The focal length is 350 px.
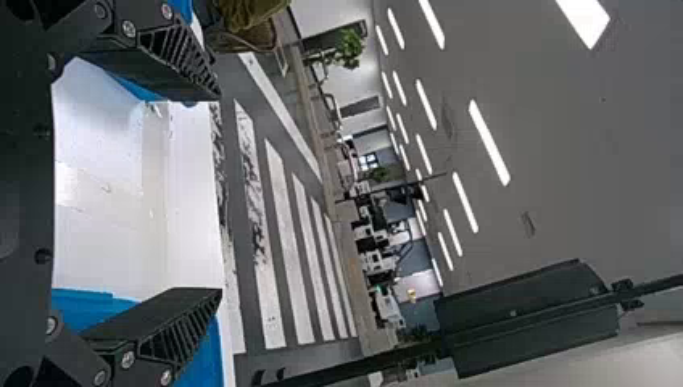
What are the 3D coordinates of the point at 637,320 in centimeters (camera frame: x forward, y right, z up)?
(269.1, 224.9, -99.4)

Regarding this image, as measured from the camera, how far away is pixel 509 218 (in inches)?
190.85

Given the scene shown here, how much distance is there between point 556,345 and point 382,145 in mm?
6854

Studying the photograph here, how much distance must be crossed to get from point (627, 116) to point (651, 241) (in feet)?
2.782

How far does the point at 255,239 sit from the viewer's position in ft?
9.417

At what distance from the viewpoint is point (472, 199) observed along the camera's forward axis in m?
6.375

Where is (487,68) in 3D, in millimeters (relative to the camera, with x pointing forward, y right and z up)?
(4090, 1648, 1449)

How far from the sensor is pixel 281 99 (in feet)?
18.252

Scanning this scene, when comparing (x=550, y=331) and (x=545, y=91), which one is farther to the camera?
(x=545, y=91)

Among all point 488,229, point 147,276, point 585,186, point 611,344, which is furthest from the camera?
point 488,229

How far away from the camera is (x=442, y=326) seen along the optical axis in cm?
154.9

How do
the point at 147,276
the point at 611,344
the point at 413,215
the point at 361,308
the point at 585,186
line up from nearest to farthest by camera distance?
the point at 147,276
the point at 611,344
the point at 585,186
the point at 361,308
the point at 413,215

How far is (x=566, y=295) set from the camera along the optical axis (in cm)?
149.7

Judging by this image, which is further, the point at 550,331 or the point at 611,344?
the point at 611,344

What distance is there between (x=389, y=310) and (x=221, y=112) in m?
7.618

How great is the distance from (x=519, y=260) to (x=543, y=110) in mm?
2556

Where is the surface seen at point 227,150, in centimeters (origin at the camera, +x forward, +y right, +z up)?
(285.1, -97.1, 33.6)

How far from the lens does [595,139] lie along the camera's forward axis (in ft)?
8.466

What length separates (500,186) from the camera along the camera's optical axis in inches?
191.57

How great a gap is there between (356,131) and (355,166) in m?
0.834

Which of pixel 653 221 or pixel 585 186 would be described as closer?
pixel 653 221

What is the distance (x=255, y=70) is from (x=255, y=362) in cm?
358.6

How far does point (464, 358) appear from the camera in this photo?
1.510m
